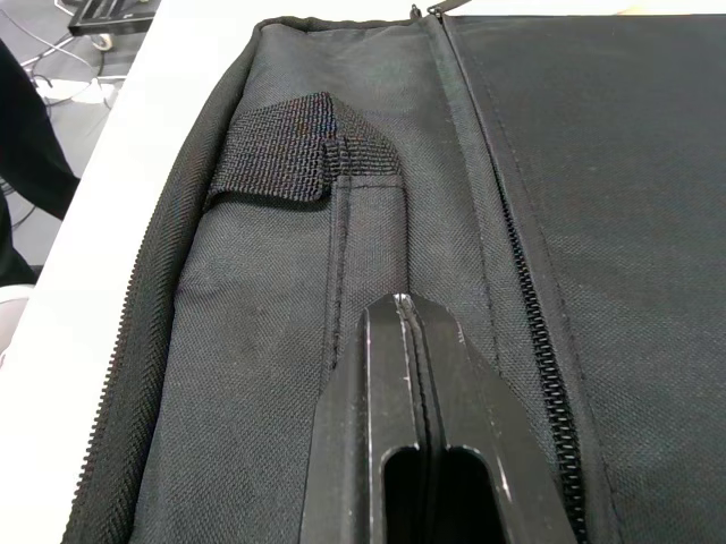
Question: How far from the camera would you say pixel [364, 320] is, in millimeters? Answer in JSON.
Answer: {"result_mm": 79}

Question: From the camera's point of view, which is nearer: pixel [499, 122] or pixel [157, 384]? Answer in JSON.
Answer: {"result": "pixel [157, 384]"}

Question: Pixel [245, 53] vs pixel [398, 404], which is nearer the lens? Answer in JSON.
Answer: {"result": "pixel [398, 404]"}

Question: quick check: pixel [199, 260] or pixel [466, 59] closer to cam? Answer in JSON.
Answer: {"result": "pixel [199, 260]"}

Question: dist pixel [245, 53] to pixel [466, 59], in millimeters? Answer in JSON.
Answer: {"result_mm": 92}

